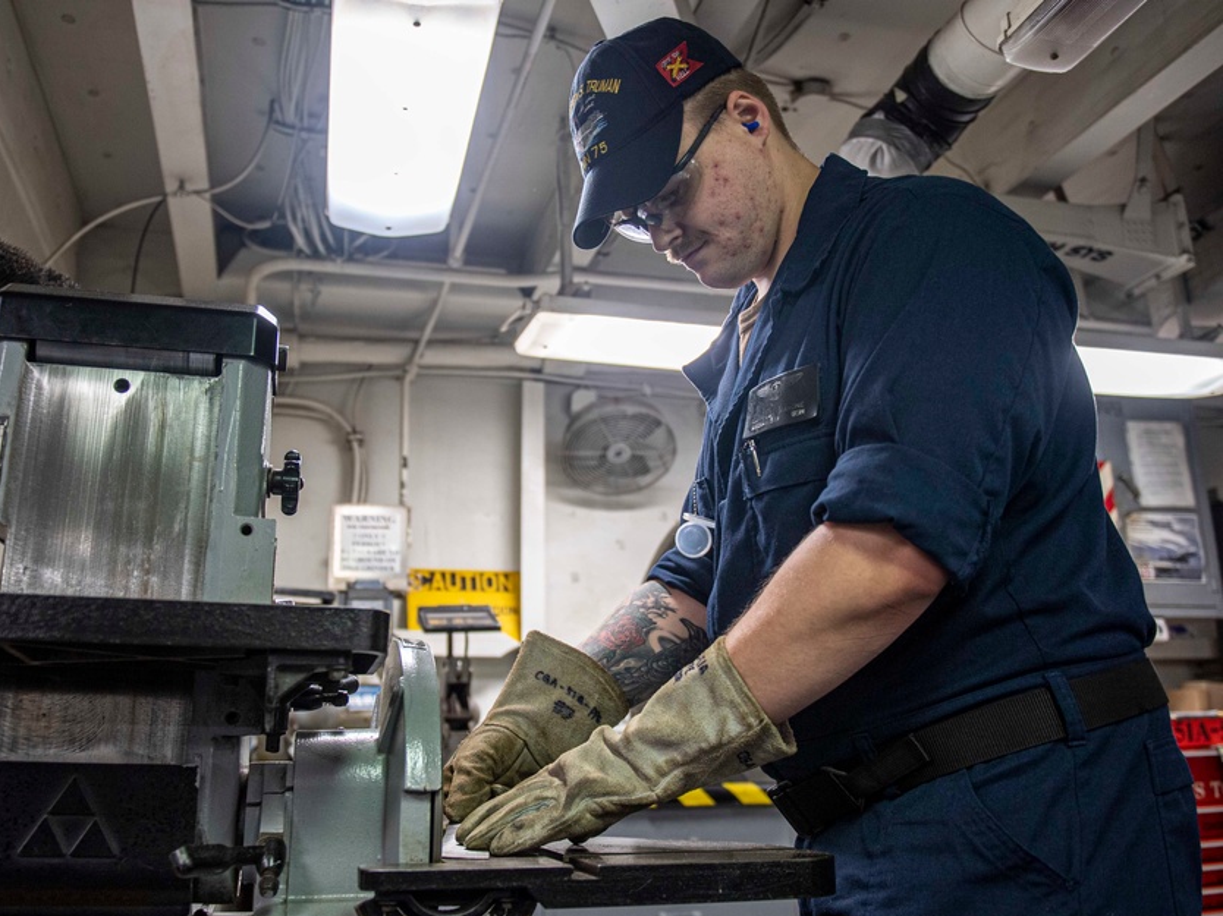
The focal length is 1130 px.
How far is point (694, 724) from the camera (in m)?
0.909
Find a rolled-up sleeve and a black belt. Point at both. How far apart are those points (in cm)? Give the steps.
Rolled-up sleeve: pixel (943, 377), depth ≈ 88.7 cm
Black belt: pixel (967, 745), depth ≈ 91.6 cm
Difference across the image ≈ 29.6 cm
Depth difference = 91.6 − 88.7 = 2.9 cm
Total distance = √(difference across the image² + depth difference²) = √(29.6² + 2.9²) = 29.7 cm
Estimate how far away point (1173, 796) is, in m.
0.926
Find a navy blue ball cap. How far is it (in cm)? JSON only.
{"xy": [635, 115], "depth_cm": 117.9}
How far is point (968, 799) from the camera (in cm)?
90.5
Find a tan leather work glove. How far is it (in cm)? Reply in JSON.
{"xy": [638, 761], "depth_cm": 91.5}
